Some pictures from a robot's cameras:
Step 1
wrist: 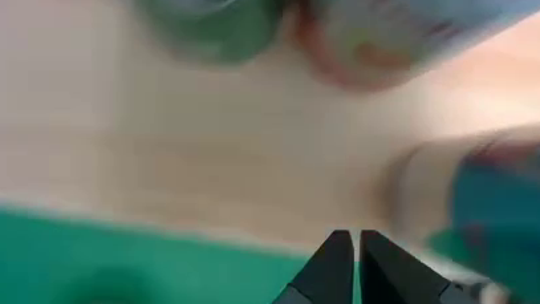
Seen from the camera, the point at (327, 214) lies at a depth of 19.3 centimetres.
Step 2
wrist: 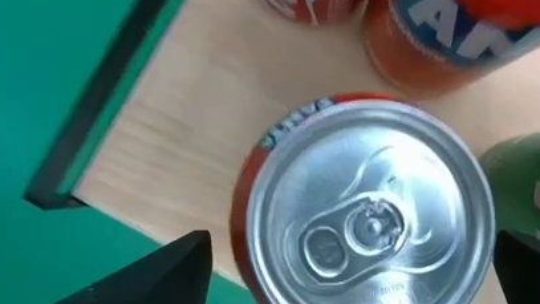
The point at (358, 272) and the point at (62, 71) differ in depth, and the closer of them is the point at (358, 272).
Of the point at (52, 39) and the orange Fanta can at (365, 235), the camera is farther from the point at (52, 39).
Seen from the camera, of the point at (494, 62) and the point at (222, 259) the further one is the point at (222, 259).
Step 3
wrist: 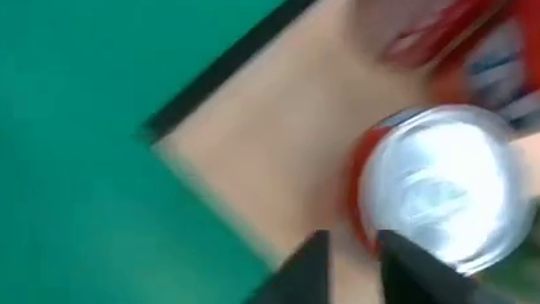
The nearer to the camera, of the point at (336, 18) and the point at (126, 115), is the point at (336, 18).
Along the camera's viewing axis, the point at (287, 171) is 25.5 centimetres out.
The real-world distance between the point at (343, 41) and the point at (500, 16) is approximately 10.8 centimetres.
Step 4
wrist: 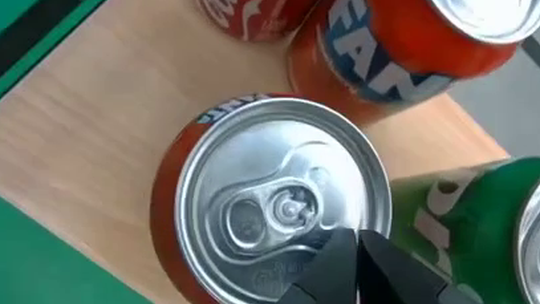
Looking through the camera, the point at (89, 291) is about 34.0 centimetres away.
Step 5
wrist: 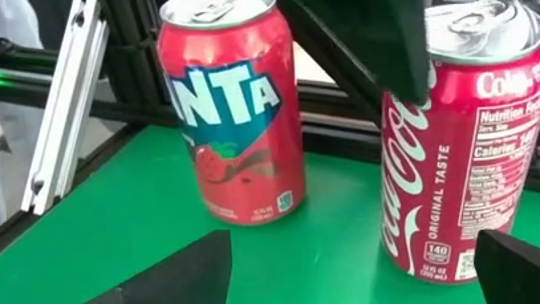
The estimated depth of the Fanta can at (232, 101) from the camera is 20.4 centimetres.
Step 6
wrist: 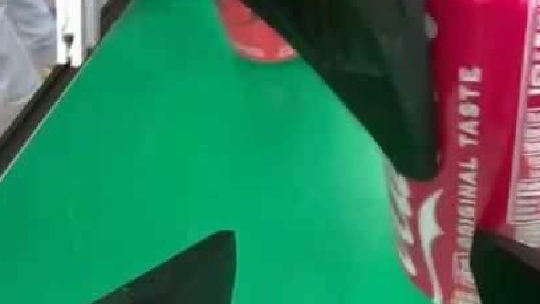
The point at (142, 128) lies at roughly 28.1 centimetres from the camera.
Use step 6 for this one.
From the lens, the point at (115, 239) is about 24.1 centimetres away.
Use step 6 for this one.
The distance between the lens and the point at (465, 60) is 7.7 centimetres.
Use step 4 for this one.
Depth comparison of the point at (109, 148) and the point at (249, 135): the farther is the point at (109, 148).
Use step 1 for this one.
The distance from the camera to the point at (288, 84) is 19.3 centimetres.
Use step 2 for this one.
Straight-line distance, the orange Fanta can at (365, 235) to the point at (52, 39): 35.8 centimetres.
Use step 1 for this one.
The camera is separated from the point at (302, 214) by 19.3 centimetres.
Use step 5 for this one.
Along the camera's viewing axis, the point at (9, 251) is 27.2 centimetres out.
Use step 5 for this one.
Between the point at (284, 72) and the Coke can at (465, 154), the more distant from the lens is the point at (284, 72).
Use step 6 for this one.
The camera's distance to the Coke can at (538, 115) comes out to 7.9 centimetres.
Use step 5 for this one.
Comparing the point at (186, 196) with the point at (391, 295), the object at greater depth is the point at (186, 196).
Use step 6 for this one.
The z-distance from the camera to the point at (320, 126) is 25.5 centimetres.
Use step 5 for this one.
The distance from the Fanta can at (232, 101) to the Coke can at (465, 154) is 10.5 centimetres.
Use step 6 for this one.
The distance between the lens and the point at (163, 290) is 7.4 centimetres.
